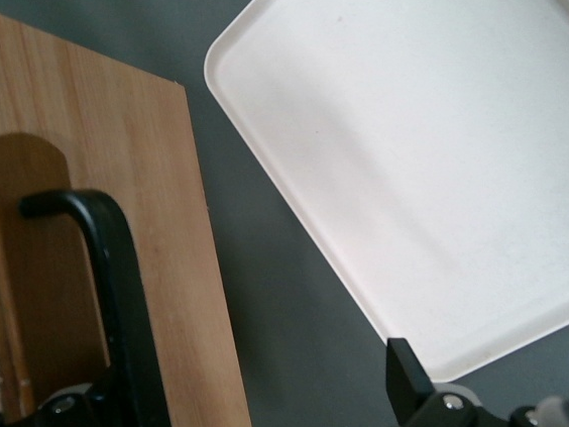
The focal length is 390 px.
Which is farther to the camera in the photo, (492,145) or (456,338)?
(456,338)

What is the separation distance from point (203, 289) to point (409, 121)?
0.23m

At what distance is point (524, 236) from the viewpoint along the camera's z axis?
0.31 m

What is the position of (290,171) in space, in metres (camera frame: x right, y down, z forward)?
(0.005, -0.041, 0.381)

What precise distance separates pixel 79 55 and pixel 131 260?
115 mm

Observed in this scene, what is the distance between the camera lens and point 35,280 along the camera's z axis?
13.4 centimetres

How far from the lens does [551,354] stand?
0.31 m

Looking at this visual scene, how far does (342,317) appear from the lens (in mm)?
375

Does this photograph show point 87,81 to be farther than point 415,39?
No

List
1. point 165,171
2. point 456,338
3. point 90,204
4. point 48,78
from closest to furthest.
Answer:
point 90,204, point 48,78, point 165,171, point 456,338

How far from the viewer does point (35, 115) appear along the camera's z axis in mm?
157

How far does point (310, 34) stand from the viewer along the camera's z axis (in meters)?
0.36

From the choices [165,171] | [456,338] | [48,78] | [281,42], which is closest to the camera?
[48,78]

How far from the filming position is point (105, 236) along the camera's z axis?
0.12 meters

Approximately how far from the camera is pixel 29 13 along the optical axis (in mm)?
493

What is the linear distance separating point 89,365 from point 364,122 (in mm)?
287

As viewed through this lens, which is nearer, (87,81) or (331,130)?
(87,81)

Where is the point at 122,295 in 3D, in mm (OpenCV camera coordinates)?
(-49, 25, 118)

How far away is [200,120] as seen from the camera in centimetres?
41.5

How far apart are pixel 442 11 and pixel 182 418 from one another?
13.51 inches

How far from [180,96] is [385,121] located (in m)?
0.18

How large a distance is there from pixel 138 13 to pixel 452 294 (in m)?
0.44

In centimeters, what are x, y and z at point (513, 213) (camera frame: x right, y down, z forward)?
(18.5, 0.0, 30.9)
